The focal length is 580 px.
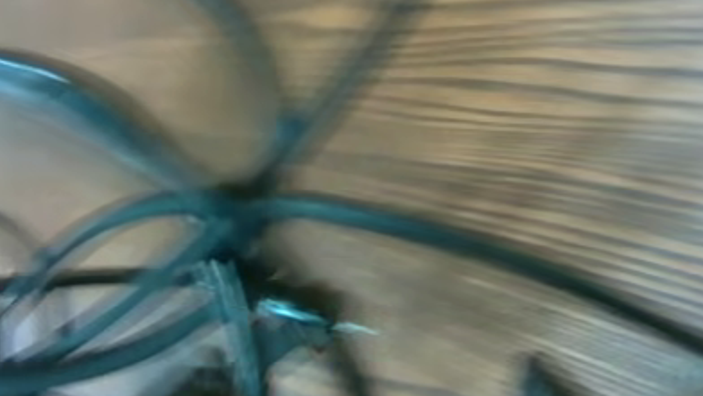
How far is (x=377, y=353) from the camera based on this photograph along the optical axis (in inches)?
10.30

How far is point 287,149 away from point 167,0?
178 mm

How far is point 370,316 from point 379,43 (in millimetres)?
122

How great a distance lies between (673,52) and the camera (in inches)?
6.41

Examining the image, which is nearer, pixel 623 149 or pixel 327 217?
pixel 623 149

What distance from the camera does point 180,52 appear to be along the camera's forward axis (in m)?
0.392

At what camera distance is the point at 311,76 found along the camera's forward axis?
28.9 centimetres

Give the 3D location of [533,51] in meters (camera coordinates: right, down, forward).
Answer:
(0.064, -0.051, 0.197)

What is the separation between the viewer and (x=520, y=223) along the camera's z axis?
0.205 m

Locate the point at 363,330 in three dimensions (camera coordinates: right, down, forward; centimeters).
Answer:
(0.6, 6.0, 26.8)

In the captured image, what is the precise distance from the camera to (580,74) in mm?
185

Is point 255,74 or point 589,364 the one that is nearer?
point 589,364

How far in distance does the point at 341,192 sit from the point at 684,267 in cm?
15.3

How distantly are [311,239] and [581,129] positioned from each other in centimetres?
15.1

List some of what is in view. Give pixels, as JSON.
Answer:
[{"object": "thin cable", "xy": [52, 79]}]

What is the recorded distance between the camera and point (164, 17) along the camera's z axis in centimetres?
40.9

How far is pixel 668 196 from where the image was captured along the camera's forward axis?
16.6 cm

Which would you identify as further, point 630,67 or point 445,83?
point 445,83
